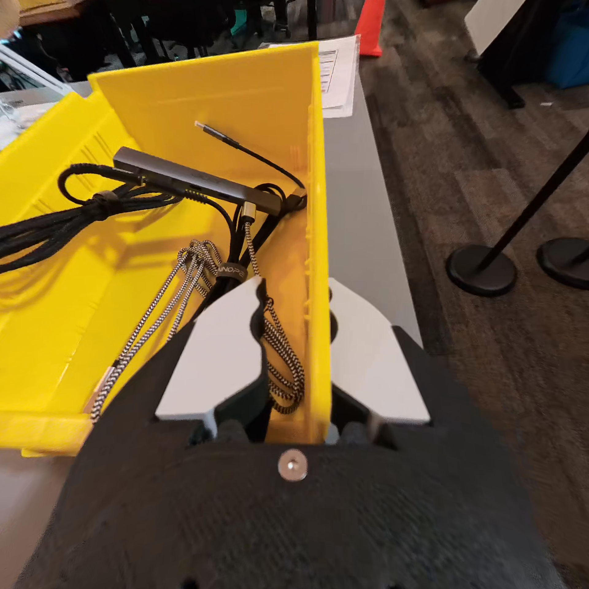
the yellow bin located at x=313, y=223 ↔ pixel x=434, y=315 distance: 99 centimeters
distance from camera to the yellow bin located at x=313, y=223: 11 centimeters
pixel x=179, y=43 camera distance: 175 centimeters
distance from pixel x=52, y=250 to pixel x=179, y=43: 246 centimeters
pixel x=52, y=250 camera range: 15 centimeters
